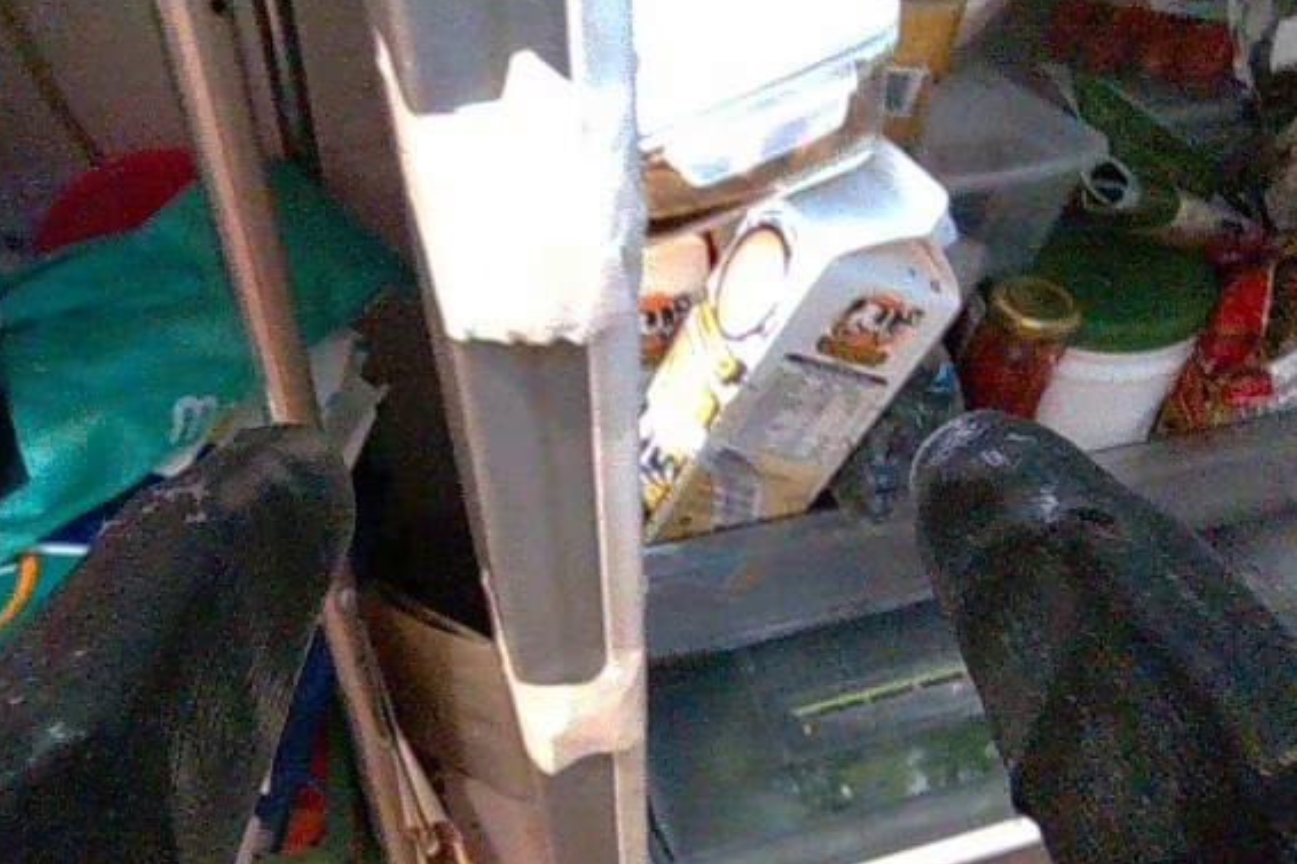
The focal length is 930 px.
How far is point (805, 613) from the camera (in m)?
0.473
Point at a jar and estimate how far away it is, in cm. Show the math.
Position in the image: (1013, 349)
Edge pixels: (977, 330), (1055, 364)
Apparent size = sqrt((1055 - 977)^2 + (364 - 330)^2) = 85 px
Actual size: about 3.6 cm
Depth = focal length * actual size / apparent size = 930 * 3.6 / 85 = 39.4 cm
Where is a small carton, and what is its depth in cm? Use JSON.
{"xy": [830, 292], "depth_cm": 33.9}
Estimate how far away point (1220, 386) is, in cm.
42.1
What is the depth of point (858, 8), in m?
0.317
